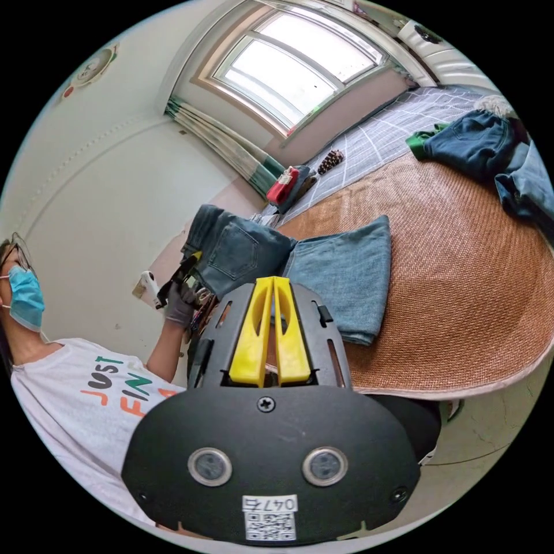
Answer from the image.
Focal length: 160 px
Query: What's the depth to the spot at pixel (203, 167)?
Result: In this image, the depth of the spot at pixel (203, 167) is roughly 2256 millimeters.
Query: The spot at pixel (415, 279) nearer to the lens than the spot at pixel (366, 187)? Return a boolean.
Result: True
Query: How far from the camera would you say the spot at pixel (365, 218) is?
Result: The estimated depth of the spot at pixel (365, 218) from the camera is 521 millimeters.
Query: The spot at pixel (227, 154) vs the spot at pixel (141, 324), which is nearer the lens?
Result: In the comparison between the spot at pixel (227, 154) and the spot at pixel (141, 324), the closer to the camera is the spot at pixel (141, 324).
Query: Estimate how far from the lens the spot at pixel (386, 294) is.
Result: The depth of the spot at pixel (386, 294) is 307 millimeters.
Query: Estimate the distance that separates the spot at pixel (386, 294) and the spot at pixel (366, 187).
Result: Going straight from the spot at pixel (386, 294) to the spot at pixel (366, 187) covers 586 millimeters.
